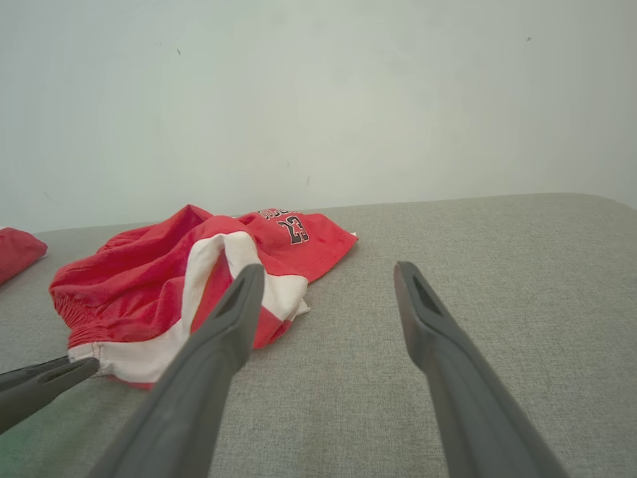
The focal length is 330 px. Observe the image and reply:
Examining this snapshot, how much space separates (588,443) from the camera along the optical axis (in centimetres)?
15.5

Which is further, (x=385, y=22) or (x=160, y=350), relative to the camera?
(x=385, y=22)

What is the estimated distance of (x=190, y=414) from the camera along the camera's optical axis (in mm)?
63

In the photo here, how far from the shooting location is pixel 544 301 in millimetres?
250

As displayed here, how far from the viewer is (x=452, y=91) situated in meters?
0.55

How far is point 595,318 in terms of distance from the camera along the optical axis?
0.23m

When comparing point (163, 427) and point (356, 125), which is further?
point (356, 125)

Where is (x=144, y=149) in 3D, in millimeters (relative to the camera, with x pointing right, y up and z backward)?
(-346, 177, -684)

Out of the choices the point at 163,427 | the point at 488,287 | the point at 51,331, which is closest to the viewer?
the point at 163,427

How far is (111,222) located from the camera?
0.77m

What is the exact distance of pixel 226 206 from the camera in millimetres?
706

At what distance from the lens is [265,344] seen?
0.23m

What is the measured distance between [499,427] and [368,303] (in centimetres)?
22.0

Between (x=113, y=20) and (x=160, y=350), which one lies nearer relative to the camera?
(x=160, y=350)

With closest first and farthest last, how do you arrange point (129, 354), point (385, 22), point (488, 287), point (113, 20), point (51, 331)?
point (129, 354)
point (488, 287)
point (51, 331)
point (385, 22)
point (113, 20)

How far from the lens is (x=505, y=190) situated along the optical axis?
23.72 inches

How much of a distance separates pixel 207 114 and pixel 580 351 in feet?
2.15

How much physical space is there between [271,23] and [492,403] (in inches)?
25.18

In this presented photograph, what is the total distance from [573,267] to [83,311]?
43.5cm

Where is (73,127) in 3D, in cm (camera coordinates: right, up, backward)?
(-49.1, 22.2, -68.9)

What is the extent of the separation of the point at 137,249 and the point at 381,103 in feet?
1.51

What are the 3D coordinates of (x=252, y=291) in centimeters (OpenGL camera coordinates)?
(-2.0, -1.6, -10.0)

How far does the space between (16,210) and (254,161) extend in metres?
0.61
